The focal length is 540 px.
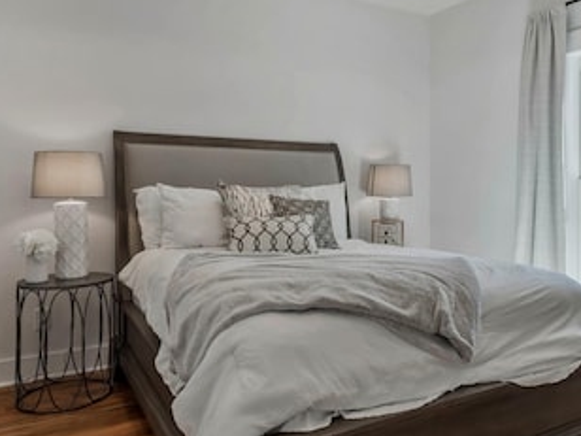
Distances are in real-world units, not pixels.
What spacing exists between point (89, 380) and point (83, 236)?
0.91 metres

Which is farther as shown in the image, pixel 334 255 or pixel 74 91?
pixel 74 91

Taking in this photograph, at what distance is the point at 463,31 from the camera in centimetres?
431

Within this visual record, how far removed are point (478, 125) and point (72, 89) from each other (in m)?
2.91

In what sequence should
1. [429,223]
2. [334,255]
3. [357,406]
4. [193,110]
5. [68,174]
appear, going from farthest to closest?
1. [429,223]
2. [193,110]
3. [68,174]
4. [334,255]
5. [357,406]

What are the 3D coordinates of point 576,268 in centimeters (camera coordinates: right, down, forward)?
(195, 35, 349)

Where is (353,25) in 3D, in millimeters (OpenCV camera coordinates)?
(530, -1569, 4363)

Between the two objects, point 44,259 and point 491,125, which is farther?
point 491,125

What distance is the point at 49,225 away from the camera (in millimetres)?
3352

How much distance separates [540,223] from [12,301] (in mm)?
3321

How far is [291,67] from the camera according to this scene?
409cm

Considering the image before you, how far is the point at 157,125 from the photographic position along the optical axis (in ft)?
12.0

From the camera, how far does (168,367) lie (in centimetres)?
200

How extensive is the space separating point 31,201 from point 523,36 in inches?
135

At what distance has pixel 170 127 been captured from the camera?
3.68 metres

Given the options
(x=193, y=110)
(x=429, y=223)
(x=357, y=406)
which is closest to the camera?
(x=357, y=406)

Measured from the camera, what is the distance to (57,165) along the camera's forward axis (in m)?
3.02

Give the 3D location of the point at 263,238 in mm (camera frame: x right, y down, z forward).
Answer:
(-137, 113, 2955)

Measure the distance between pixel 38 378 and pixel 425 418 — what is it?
101 inches

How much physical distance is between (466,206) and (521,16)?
1.48 meters

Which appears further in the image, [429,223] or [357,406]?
[429,223]

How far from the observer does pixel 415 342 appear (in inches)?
64.8

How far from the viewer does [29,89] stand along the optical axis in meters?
3.30
